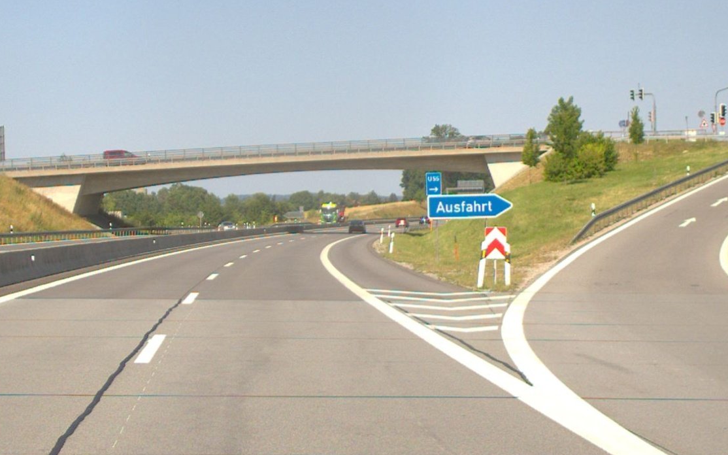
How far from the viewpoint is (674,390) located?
20.5 m

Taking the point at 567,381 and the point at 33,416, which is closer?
the point at 33,416

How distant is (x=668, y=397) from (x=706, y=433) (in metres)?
3.09

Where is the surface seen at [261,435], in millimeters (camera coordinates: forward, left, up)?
(15898, 726, -1467)

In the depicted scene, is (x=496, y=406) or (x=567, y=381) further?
(x=567, y=381)

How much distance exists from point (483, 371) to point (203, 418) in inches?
241

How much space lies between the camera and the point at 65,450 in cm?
1458

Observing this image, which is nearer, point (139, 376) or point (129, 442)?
point (129, 442)

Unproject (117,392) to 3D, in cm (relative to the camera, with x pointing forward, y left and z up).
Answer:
(1925, 212, -142)

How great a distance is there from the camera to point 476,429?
648 inches

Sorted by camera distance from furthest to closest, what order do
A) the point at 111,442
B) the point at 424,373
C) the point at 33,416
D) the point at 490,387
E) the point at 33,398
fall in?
the point at 424,373, the point at 490,387, the point at 33,398, the point at 33,416, the point at 111,442

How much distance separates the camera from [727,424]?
17176 millimetres

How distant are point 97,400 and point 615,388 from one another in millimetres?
4870

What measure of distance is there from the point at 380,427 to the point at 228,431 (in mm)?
1169

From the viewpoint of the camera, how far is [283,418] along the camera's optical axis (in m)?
17.2

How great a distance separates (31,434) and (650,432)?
4459 mm

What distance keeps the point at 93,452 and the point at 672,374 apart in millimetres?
9480

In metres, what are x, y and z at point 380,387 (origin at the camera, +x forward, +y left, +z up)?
(20.17, -0.15, -1.43)

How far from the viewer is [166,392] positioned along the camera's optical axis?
1954cm

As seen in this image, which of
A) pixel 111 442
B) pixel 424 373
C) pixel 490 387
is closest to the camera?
pixel 111 442

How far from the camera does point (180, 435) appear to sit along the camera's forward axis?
1587cm

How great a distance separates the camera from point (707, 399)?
19468 mm

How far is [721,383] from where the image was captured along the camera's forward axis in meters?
21.6
